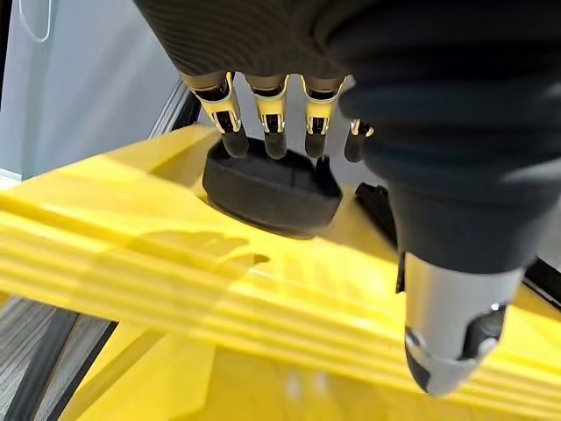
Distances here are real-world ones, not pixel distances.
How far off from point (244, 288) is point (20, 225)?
10.7 cm

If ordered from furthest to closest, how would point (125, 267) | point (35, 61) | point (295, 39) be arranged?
point (35, 61) → point (125, 267) → point (295, 39)

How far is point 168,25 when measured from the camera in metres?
0.077

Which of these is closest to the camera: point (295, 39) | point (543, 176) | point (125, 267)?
point (543, 176)

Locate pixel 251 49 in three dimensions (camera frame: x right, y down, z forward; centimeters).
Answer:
(-1.0, -5.1, 7.9)

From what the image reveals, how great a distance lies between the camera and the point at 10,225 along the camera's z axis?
12.4cm

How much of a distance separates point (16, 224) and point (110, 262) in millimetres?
44

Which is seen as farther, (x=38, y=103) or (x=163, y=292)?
(x=38, y=103)

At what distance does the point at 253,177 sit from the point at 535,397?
0.776 feet

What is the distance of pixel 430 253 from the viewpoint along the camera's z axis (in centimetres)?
6.2

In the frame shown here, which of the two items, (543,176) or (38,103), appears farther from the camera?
(38,103)

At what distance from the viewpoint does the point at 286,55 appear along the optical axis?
0.080 m

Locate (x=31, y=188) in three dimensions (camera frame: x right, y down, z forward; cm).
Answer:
(-14.0, -2.1, 15.0)

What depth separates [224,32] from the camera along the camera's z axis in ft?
0.245

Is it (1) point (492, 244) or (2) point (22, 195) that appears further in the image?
(2) point (22, 195)

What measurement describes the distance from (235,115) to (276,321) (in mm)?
116

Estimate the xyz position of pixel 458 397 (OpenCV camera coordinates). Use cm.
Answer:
(10.6, 10.6, 16.9)

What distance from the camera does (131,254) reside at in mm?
133

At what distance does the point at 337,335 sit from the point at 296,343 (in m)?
0.022

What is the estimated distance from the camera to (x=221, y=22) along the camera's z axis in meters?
0.071

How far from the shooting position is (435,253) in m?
0.062

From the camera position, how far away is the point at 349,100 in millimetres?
62

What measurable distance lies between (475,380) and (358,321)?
83 millimetres
